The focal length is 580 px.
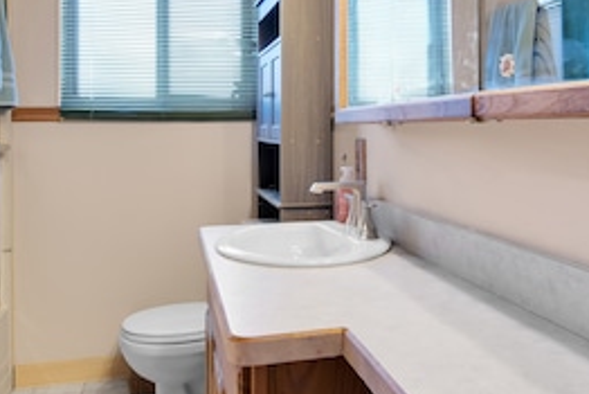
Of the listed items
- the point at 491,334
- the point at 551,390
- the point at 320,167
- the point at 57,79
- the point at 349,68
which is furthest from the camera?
the point at 57,79

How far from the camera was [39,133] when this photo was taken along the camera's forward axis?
9.23 feet

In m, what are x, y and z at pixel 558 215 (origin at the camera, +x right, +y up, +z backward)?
(0.46, -0.03, -0.97)

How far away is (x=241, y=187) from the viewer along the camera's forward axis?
9.81ft

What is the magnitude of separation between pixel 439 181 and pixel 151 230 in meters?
1.84

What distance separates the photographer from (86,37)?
283 centimetres

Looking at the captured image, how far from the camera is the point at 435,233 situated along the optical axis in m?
1.38

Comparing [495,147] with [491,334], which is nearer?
[491,334]

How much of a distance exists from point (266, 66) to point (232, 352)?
1.86 m

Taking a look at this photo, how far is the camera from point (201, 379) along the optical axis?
96.5 inches

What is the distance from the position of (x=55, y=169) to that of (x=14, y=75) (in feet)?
1.52

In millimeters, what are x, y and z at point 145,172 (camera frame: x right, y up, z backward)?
(-703, 143, -2909)

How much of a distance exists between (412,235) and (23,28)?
7.10ft

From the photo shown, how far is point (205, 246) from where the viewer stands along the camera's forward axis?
1.66 m

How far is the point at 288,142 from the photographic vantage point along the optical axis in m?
2.30

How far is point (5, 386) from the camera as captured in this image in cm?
279

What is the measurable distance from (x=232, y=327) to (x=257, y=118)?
6.63 ft

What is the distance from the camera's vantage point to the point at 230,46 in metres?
2.95

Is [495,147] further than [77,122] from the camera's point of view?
No

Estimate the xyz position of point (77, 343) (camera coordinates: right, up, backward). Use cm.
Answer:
(-99, -65, -294)

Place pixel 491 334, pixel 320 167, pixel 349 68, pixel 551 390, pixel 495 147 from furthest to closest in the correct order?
pixel 320 167, pixel 349 68, pixel 495 147, pixel 491 334, pixel 551 390

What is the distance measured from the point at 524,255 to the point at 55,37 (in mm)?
2469

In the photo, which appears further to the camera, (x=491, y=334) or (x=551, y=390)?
(x=491, y=334)
